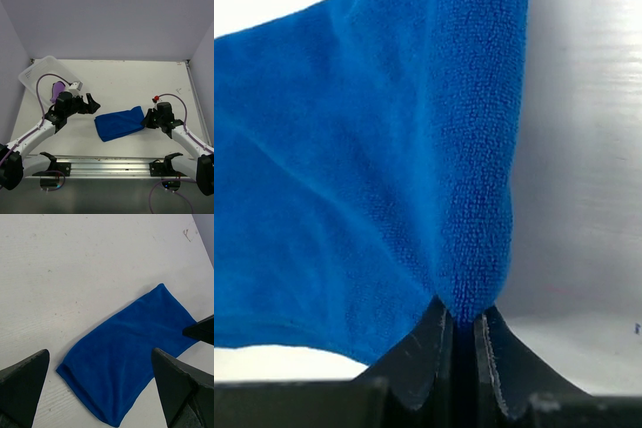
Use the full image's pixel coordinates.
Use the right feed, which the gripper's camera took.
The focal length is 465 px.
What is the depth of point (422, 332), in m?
0.108
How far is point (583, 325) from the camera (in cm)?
18.2
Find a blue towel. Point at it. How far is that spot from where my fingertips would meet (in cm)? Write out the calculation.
Where the fingertips would meet: at (464, 304), depth ~ 14.9 cm
Blue towel: at (319, 169), depth ~ 19.5 cm
Forward = object depth - fingertip depth = 19.5 - 14.9 = 4.6 cm
Right of the fingertips ~ -6.2 cm
Down from the fingertips ~ -5.1 cm
Straight-line distance = sqrt(forward**2 + right**2 + down**2) = sqrt(4.6**2 + (-6.2)**2 + (-5.1)**2) = 9.3 cm
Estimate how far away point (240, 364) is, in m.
0.281
